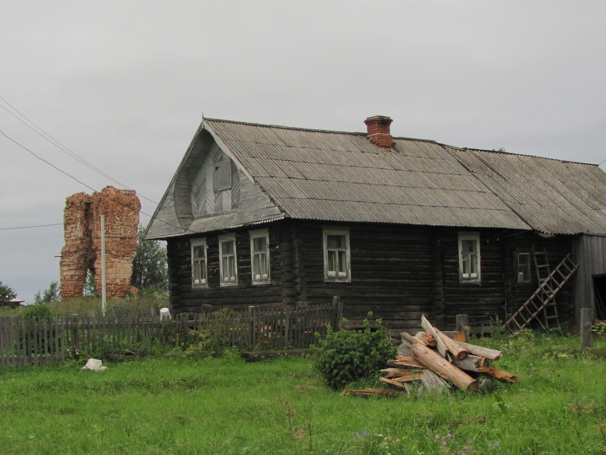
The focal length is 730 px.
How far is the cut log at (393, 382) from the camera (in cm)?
945.3
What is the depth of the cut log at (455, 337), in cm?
1035.9
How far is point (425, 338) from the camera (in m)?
9.711
